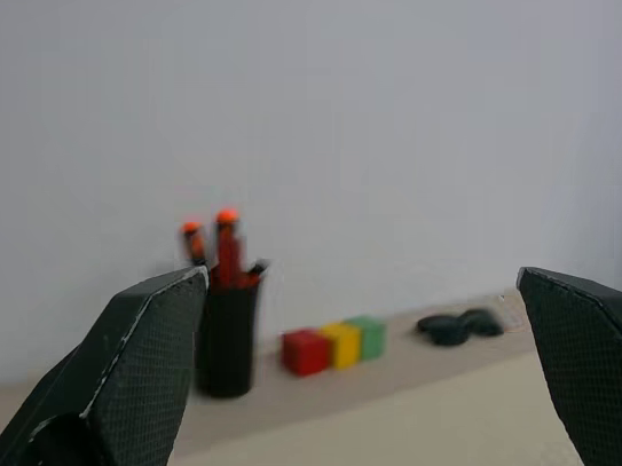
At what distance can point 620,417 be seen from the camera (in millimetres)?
66

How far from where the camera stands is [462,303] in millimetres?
762

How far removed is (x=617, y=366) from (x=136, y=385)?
7.3 cm

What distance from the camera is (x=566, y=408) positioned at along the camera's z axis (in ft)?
0.27

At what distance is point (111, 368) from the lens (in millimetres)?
61

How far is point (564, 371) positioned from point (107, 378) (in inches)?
3.07

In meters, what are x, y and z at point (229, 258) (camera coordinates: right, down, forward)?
(-0.076, 0.024, 0.427)

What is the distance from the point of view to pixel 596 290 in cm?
7.8

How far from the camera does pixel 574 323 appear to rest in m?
0.08

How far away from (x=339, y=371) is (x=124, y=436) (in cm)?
48.1

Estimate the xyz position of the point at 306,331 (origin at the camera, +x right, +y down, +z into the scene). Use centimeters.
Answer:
(-0.5, 11.8, 53.7)

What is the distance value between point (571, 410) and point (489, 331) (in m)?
0.59

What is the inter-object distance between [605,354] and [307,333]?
1.562 ft

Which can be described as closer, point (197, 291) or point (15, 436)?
point (15, 436)

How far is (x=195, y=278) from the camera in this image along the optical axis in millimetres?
95

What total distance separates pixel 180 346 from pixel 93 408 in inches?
1.10

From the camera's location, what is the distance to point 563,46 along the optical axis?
0.82 meters

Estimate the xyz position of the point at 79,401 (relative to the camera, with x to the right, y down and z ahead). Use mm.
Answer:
(-29, 21, 57)

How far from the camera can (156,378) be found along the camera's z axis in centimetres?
7.4

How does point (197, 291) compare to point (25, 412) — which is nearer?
point (25, 412)
